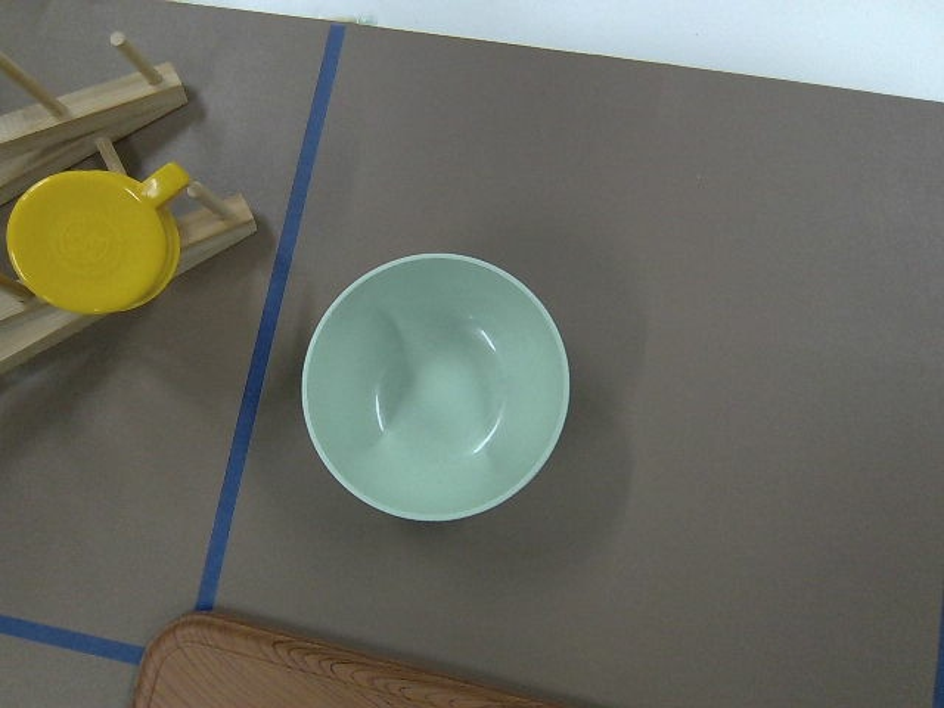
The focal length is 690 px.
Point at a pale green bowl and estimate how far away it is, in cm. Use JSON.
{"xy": [434, 387], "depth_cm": 39.0}
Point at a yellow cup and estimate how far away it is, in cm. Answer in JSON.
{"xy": [90, 239], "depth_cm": 31.8}
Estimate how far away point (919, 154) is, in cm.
40.2
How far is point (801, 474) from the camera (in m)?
0.38
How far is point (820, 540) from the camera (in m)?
0.37
